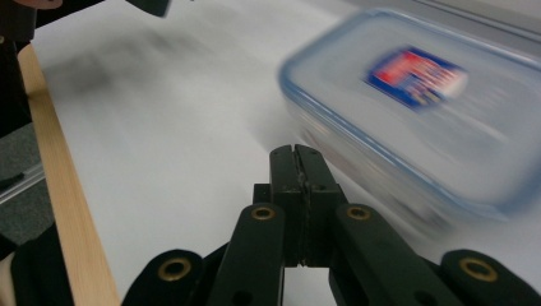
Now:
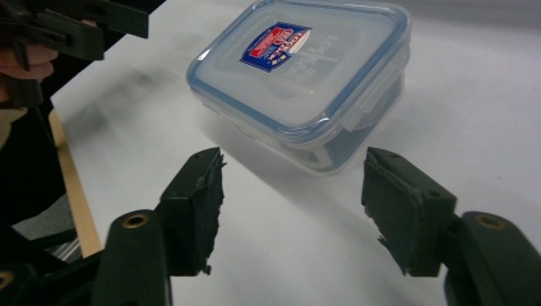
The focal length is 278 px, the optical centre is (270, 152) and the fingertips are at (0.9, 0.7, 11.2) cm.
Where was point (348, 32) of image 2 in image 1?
[522, 91]
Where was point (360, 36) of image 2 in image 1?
[538, 101]
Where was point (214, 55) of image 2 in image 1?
[317, 60]
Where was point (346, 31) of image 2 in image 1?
[518, 89]
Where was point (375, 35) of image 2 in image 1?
out of view
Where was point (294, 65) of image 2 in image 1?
[453, 114]
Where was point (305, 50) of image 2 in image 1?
[466, 97]
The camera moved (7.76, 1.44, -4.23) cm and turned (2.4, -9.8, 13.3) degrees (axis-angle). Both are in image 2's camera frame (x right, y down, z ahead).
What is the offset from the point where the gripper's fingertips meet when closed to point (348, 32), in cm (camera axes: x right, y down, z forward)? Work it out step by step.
In image 1: (522, 91)
Lens distortion: small
Without the rotation = (522, 91) rotated by (-2.4, 9.8, -13.3) degrees = (595, 20)
Shift in x = 595 - 348 = 247 px
Pixels from centre = 595 - 270 = 325 px
Depth = (focal length · move right - pixels from centre · move ahead) / shift = (278 · 7.76 - 325 · (-4.23)) / 247 = (2157.28 - (-1374.75)) / 247 = 3532.03 / 247 = 14.3 cm
Right of the camera = (x - centre x) · depth / focal length = (348 - 270) · 14.3 / 278 = 4.0 cm
Down from the camera = (y - centre y) · depth / focal length = (32 - 152) · 14.3 / 278 = -6.2 cm
From the fingertips = (right, down, depth) - fingertips = (4.0, -6.2, 14.3) - (0.9, 0.7, 11.2) = (3.1, -6.9, 3.1) cm
Between the fingers? no
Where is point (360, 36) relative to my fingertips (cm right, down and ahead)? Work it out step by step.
In image 1: (538, 101)
Lens distortion: small
Without the rotation = (538, 101) rotated by (-2.4, 9.8, -13.3) degrees = (620, 26)
Shift in x = 620 - 360 = 260 px
Pixels from centre = 620 - 270 = 350 px
Depth = (focal length · move right - pixels from centre · move ahead) / shift = (278 · 7.76 - 350 · (-4.23)) / 260 = (2157.28 - (-1480.5)) / 260 = 3637.78 / 260 = 14.0 cm
Right of the camera = (x - centre x) · depth / focal length = (360 - 270) · 14.0 / 278 = 4.5 cm
Down from the camera = (y - centre y) · depth / focal length = (36 - 152) · 14.0 / 278 = -5.8 cm
From the fingertips = (right, down, depth) - fingertips = (4.5, -5.8, 14.0) - (0.9, 0.7, 11.2) = (3.6, -6.5, 2.8) cm
Between the fingers? no
